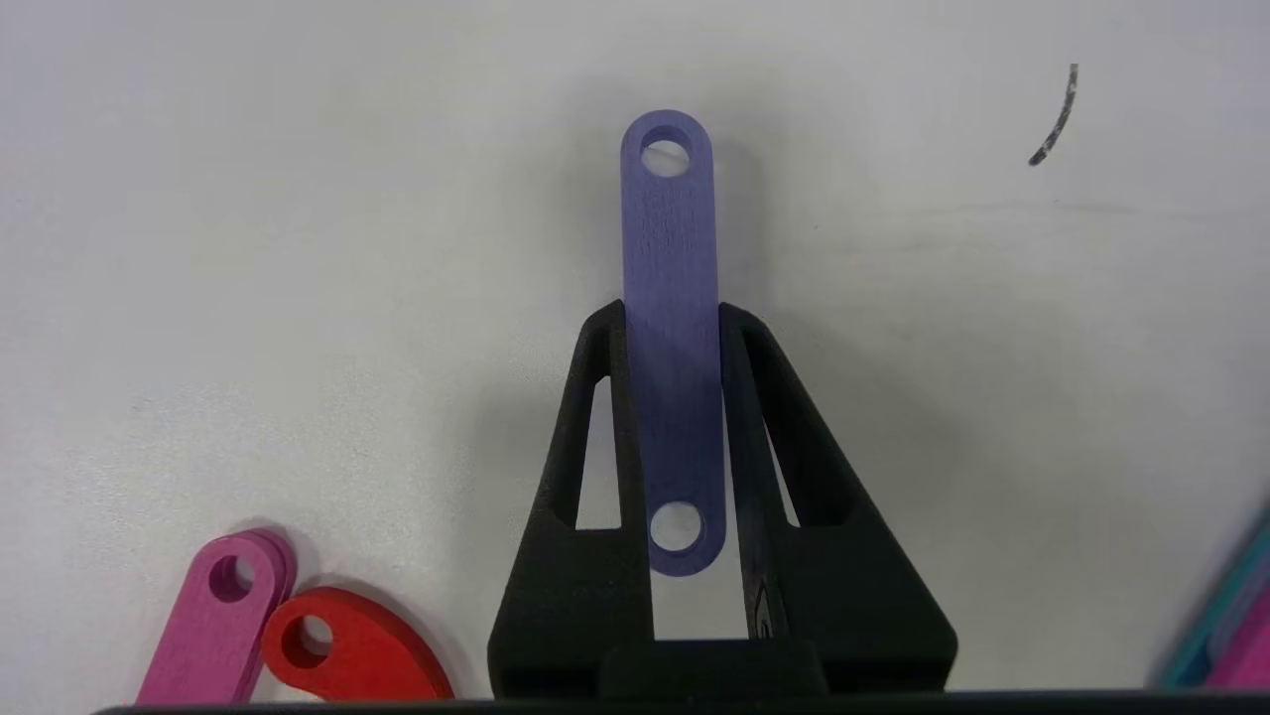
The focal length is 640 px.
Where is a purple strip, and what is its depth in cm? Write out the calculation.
Position in the image: (668, 202)
Endpoints: (663, 110), (681, 575)
Apparent size = sqrt((681 - 663)^2 + (575 - 110)^2) = 465 px
Actual size ≈ 8.7 cm
Distance from the camera = focal length * actual size / apparent size = 640 * 8.7 / 465 = 12.0 cm
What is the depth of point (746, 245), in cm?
14.2
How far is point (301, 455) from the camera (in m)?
0.140
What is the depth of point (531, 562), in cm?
7.6
